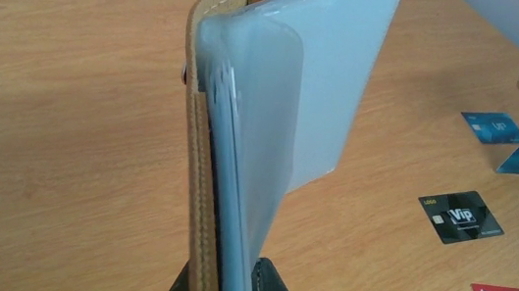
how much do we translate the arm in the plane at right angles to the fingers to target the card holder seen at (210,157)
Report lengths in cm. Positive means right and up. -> [-0.3, 4.0]
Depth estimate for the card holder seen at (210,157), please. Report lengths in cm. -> 6.9
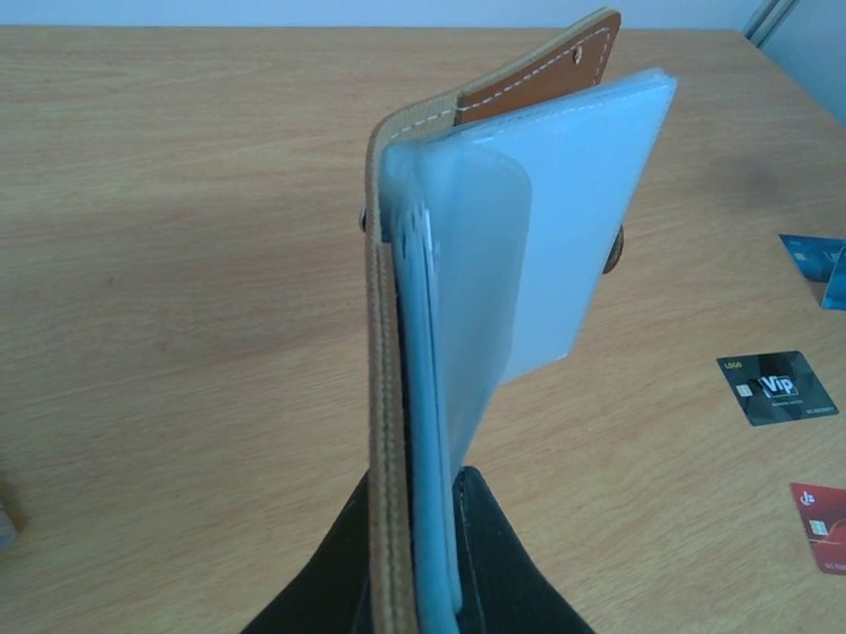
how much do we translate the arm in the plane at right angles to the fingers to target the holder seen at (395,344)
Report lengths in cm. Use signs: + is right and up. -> [-0.3, 4.0]
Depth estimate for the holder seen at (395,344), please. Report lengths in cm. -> 6.6
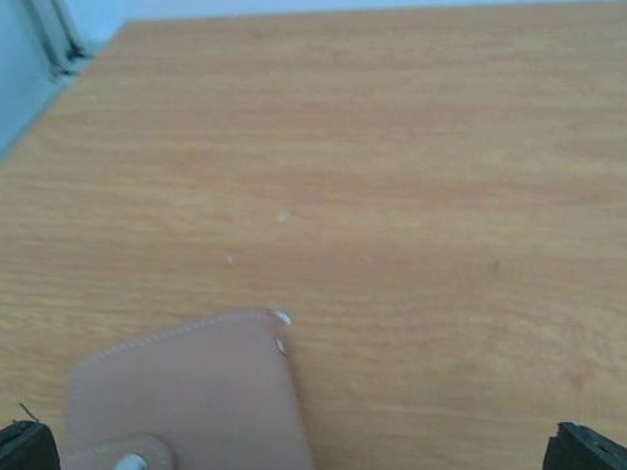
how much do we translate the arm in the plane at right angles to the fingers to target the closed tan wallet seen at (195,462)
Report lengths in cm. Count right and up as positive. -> [-3.2, -4.6]
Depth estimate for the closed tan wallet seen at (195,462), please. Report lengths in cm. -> 15.5
